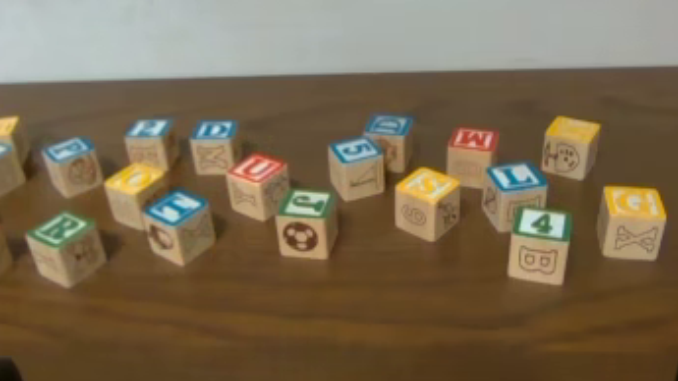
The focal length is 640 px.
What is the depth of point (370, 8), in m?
0.59
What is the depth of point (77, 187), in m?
0.46
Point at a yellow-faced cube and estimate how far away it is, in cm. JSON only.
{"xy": [570, 142], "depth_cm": 43.0}
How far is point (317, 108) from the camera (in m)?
0.56
